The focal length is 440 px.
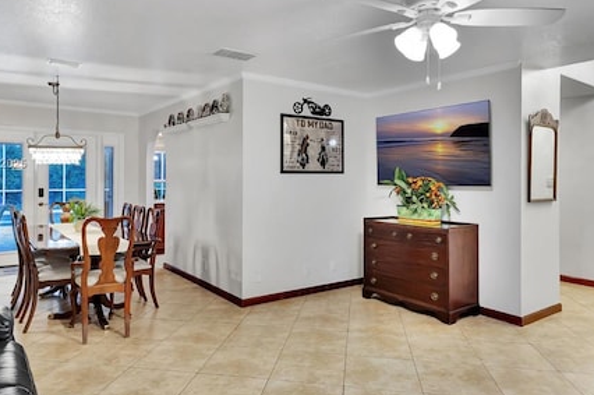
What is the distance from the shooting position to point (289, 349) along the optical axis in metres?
3.48

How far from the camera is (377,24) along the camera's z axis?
2.82m

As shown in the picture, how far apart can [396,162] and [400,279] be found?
1.35 m

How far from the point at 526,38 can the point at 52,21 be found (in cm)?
329

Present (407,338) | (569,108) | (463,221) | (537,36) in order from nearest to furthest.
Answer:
(537,36) → (407,338) → (463,221) → (569,108)

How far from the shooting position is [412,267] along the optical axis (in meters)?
4.36

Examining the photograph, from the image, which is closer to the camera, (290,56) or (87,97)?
(290,56)

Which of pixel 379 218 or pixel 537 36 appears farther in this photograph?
pixel 379 218

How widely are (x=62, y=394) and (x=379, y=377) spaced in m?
1.98

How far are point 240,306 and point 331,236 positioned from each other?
1.31 m

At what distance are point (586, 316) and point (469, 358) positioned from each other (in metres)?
1.76

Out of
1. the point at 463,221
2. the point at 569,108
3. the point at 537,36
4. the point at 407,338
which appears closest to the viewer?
the point at 537,36

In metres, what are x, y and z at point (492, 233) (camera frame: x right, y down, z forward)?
(1.82, 0.33, 4.18)

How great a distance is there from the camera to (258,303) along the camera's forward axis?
459 cm

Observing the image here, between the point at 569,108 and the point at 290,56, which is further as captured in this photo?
the point at 569,108

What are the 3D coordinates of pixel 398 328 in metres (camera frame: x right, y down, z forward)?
(0.87, 1.13, 3.95)

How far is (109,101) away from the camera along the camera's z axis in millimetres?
5890

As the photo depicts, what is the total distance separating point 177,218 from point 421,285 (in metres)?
3.23

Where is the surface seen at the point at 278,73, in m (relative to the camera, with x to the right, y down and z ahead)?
(-0.19, -1.23, 4.29)

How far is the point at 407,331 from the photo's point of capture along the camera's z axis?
3.88m

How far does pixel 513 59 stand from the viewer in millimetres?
3746

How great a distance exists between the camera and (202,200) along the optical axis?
5220 millimetres

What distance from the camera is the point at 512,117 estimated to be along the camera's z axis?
155 inches
